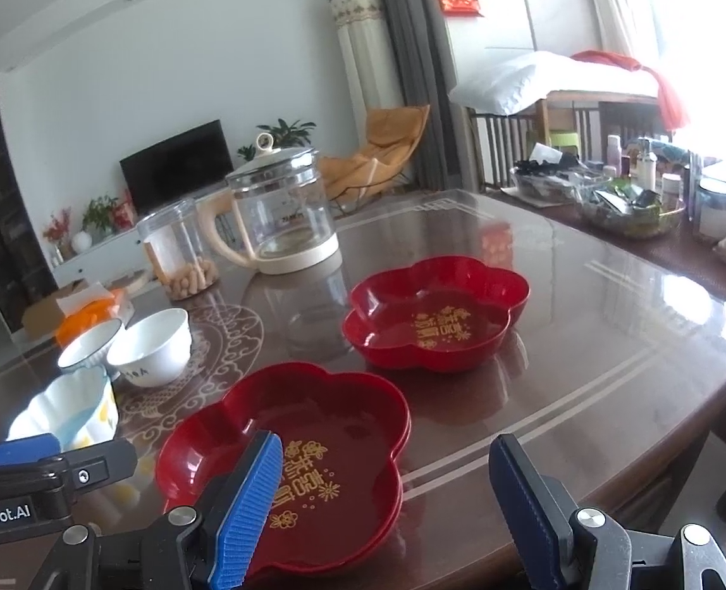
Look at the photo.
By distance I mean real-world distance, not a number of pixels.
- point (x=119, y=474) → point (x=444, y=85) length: 2.68 m.
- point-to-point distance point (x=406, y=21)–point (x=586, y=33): 1.50 m.
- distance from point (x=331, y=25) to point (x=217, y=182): 1.53 m.
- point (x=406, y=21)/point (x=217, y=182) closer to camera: Point (x=406, y=21).
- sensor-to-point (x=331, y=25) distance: 2.55 m.
